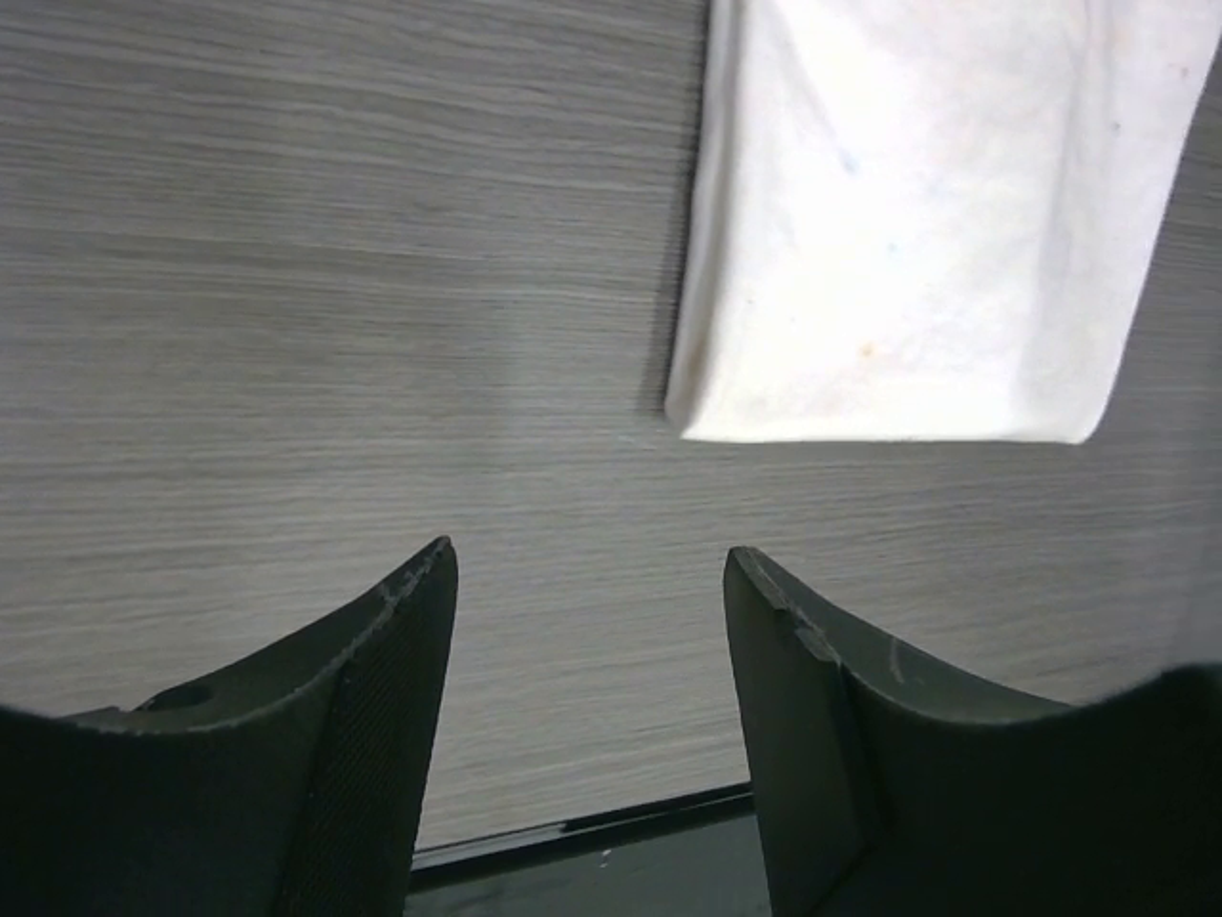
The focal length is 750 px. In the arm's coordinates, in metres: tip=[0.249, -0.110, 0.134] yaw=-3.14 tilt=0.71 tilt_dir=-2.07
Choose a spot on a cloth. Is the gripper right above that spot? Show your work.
Cloth: pixel (936, 176)
Going straight down, the gripper lands at: (462, 428)
Error right in the picture ≈ 0.186 m
Error up in the picture ≈ 0.089 m
Picture right, in the arm's axes = (cos(yaw), sin(yaw)) = (cos(-3.14), sin(-3.14)) = (-1.000, -0.002)
Picture up, in the arm's axes = (-sin(yaw), cos(yaw)) = (0.002, -1.000)
Move = error right · picture right + error up · picture up = 0.186 · (-1.000, -0.002) + 0.089 · (0.002, -1.000) = (-0.186, -0.089) m
Target = tip + move = (0.249, -0.110) + (-0.186, -0.089) = (0.063, -0.199) m
Length of the move = √((-0.186)² + (-0.089)²) = 0.206 m
Lined up (within 0.02 m)? 0.206 ≥ 0.02, so no
